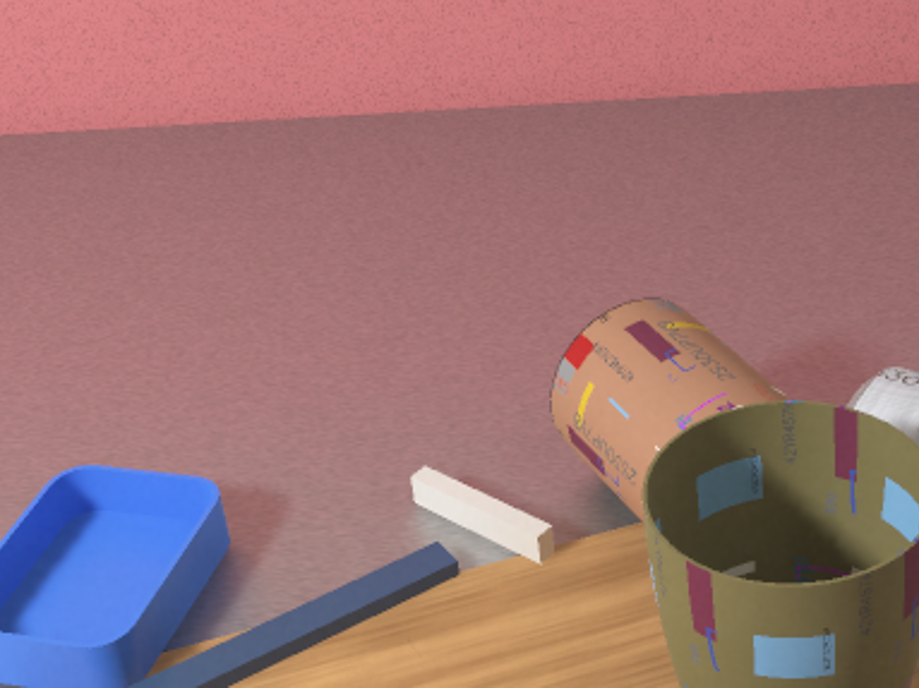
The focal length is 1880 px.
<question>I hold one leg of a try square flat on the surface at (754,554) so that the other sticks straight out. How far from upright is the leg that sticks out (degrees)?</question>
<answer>82°</answer>
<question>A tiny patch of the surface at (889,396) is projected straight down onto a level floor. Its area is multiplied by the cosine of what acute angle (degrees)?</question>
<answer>4°</answer>
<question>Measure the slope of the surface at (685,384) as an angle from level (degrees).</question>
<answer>12°</answer>
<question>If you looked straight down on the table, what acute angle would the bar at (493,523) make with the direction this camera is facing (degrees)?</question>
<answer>43°</answer>
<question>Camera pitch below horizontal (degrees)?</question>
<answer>34°</answer>
